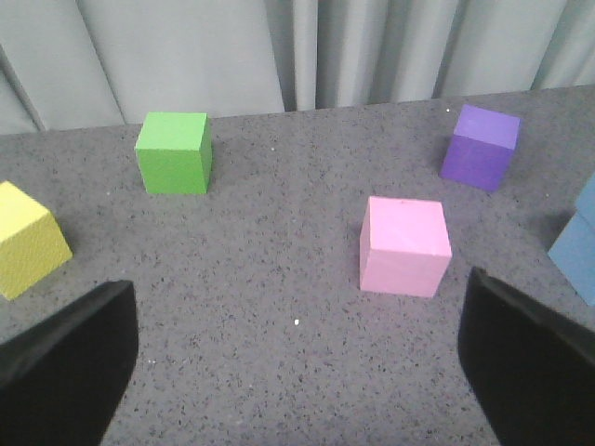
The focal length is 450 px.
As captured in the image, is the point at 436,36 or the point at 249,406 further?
the point at 436,36

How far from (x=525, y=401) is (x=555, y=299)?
14.42 inches

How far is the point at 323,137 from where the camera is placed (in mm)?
546

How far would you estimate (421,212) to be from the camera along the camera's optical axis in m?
0.379

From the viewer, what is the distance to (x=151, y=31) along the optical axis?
49.0cm

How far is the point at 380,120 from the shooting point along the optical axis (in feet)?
1.882

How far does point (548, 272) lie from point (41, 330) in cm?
43.4

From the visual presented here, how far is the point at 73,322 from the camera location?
0.075m

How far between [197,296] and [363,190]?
0.204 m

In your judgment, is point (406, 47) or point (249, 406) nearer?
point (249, 406)

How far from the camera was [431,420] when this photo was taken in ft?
1.047

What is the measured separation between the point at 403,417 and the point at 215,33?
0.415 m

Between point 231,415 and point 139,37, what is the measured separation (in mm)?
390

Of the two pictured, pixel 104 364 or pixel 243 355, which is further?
pixel 243 355

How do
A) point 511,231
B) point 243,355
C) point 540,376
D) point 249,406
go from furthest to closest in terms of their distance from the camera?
point 511,231
point 243,355
point 249,406
point 540,376

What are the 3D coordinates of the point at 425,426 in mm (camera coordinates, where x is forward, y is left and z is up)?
(316, -87, -155)

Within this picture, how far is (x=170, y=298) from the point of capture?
0.381 m

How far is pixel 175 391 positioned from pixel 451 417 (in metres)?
0.195

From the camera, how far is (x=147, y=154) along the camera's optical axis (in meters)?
0.429

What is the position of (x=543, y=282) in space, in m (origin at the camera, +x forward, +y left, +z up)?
(0.406, -0.216, -0.070)

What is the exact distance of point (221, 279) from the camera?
0.397 meters

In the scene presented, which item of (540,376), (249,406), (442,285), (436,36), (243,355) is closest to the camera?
(540,376)

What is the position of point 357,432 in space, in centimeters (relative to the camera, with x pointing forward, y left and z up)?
(31.2, -4.0, -15.6)
